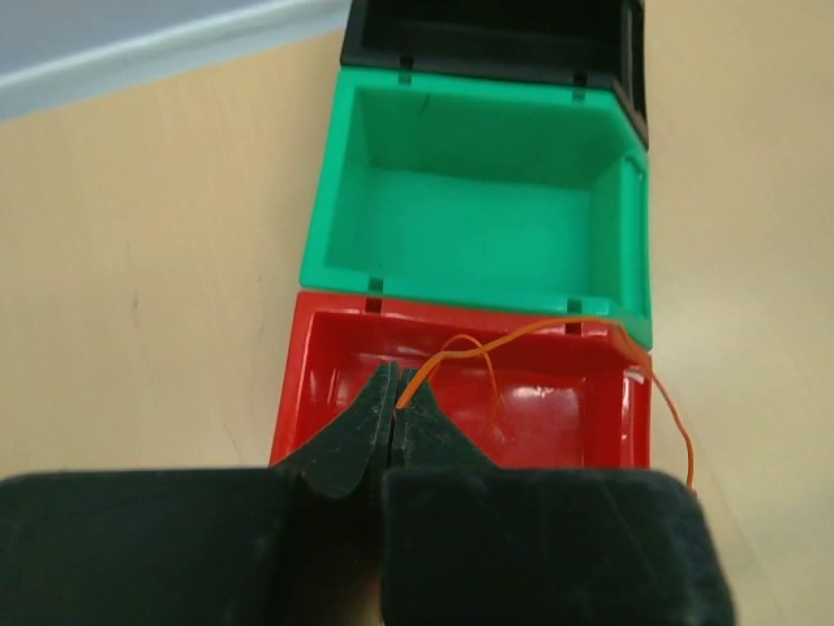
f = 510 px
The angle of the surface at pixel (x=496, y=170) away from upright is 3 degrees.
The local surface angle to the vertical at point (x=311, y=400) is 8 degrees.
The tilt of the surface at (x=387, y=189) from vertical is 87 degrees.
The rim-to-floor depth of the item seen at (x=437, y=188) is 0.08 m.
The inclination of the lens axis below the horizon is 74 degrees.
